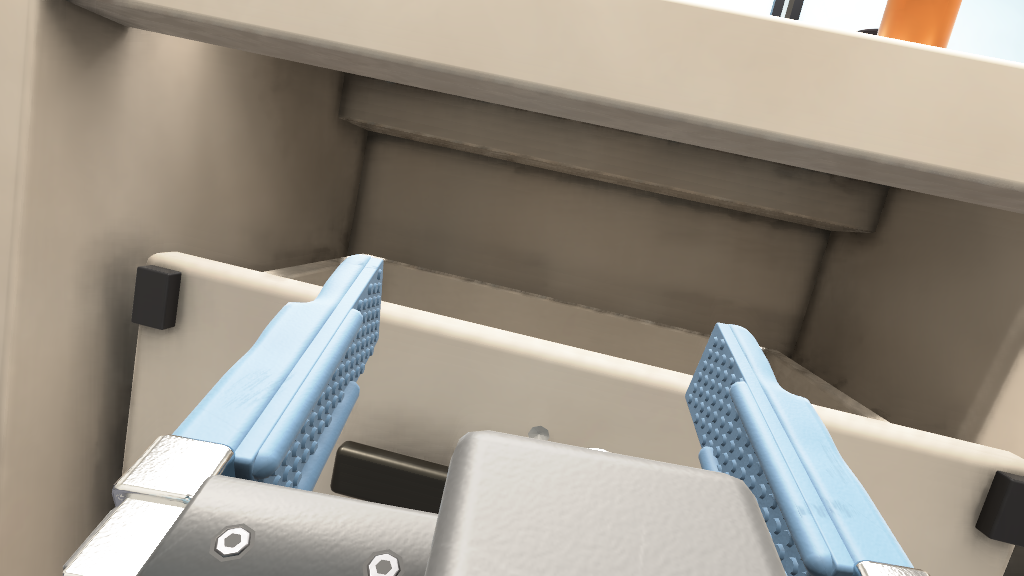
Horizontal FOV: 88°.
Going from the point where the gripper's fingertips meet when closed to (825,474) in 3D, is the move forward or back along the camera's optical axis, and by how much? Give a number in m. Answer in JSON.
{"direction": "back", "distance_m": 0.054}

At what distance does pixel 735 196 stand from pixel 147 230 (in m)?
0.735

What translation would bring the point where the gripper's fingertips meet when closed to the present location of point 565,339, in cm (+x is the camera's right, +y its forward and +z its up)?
(8.0, 72.5, -7.3)

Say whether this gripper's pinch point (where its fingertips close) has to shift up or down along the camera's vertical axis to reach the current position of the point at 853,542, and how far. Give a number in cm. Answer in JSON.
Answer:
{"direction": "down", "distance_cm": 3.0}

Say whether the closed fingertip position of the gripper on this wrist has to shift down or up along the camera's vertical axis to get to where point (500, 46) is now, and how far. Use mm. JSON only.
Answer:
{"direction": "up", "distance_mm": 163}

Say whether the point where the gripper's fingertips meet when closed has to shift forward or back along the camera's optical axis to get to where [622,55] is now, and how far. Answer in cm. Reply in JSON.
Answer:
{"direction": "forward", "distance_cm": 16.9}

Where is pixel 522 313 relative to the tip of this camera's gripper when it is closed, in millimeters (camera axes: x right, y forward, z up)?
(9, 727, -30)

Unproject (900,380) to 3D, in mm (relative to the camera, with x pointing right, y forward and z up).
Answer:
(471, 649, -112)

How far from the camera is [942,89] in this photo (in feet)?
1.021

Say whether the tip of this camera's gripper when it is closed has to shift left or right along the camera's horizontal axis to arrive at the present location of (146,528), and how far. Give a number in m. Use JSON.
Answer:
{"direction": "left", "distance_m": 0.058}

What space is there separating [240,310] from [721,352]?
1.411ft

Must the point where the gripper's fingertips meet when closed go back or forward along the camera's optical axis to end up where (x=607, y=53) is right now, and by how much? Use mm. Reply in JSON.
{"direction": "forward", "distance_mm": 170}

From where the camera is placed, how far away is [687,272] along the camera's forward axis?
3.071ft

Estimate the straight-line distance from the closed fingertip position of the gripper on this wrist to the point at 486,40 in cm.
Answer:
24.4

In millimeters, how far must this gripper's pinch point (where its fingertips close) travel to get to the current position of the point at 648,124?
253

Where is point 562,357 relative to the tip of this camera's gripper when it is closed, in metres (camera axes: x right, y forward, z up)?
(0.033, 0.283, -0.045)

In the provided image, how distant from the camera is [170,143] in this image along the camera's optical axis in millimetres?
509

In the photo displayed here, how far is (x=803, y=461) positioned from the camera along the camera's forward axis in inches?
4.17

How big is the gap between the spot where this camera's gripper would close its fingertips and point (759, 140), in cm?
25.3

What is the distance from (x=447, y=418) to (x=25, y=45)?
1.320 feet
